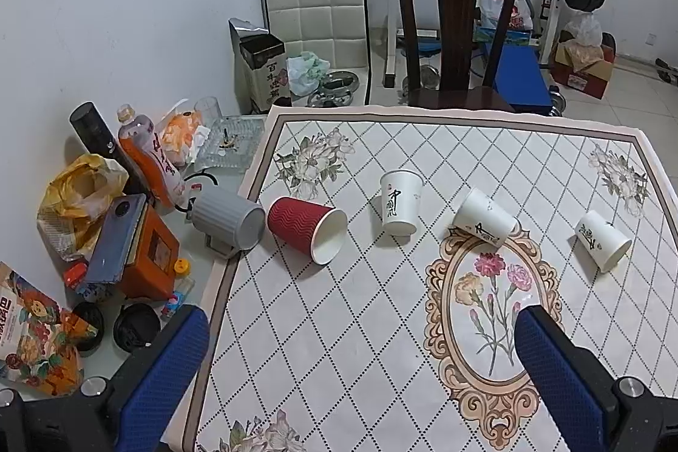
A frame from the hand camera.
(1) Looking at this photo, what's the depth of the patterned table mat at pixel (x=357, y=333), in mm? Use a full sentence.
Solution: The depth of the patterned table mat at pixel (x=357, y=333) is 496mm.
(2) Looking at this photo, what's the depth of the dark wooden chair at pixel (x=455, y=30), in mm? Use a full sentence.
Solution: The depth of the dark wooden chair at pixel (x=455, y=30) is 1197mm.
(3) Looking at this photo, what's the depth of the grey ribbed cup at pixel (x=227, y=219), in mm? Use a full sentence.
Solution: The depth of the grey ribbed cup at pixel (x=227, y=219) is 543mm.
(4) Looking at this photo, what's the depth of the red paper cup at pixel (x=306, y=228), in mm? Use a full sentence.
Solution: The depth of the red paper cup at pixel (x=306, y=228) is 522mm.
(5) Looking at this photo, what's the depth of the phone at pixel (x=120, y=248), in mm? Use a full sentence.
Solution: The depth of the phone at pixel (x=120, y=248) is 455mm.
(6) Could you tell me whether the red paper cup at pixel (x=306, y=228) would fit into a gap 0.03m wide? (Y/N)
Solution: N
